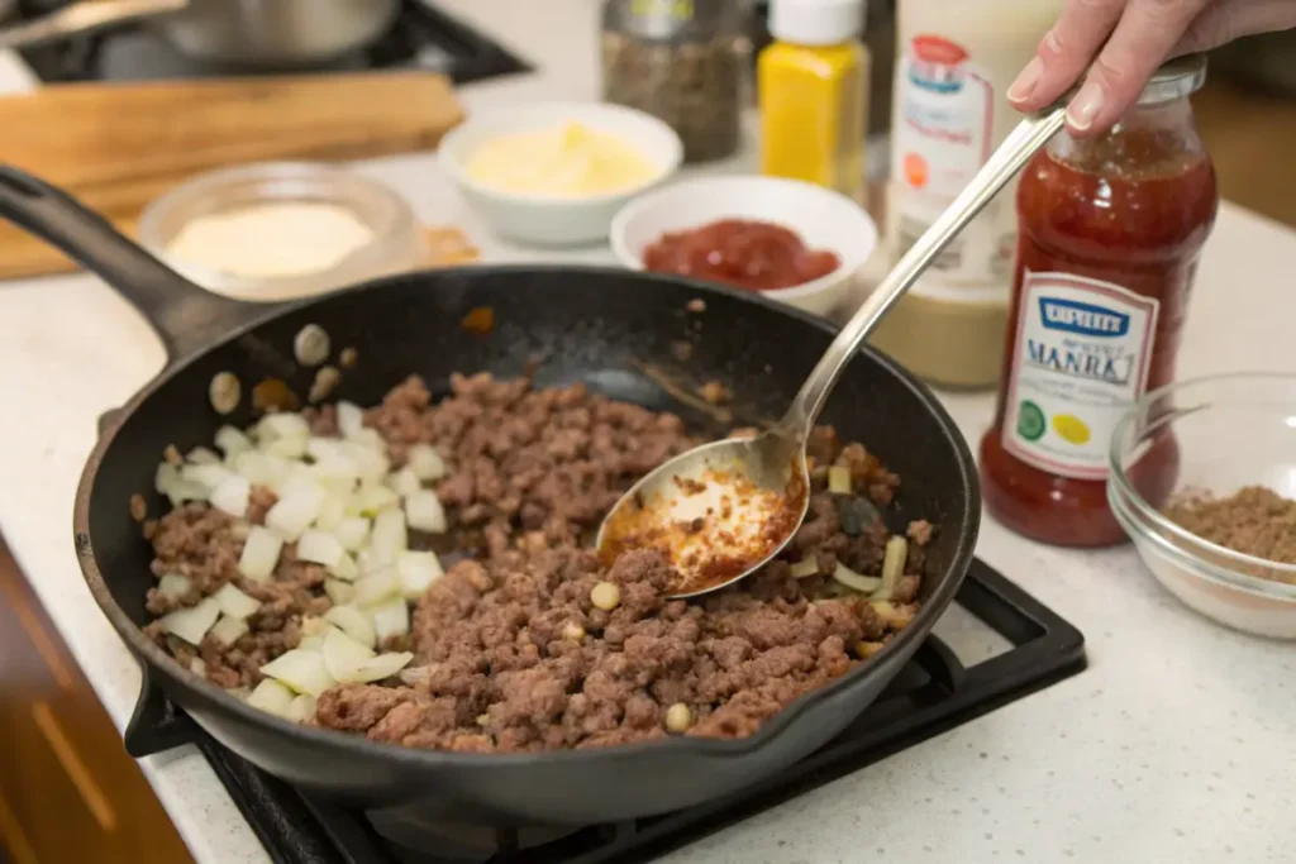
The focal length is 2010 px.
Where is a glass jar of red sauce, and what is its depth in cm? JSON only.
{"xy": [1097, 313], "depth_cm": 67.6}
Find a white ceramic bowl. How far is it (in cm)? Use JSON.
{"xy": [763, 206], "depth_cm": 87.6}
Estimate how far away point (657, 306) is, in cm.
78.4
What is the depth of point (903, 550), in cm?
68.7
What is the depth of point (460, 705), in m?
0.627
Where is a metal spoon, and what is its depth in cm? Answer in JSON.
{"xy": [772, 469], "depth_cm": 70.7}
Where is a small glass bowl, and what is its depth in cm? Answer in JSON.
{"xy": [289, 187], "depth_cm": 90.5}
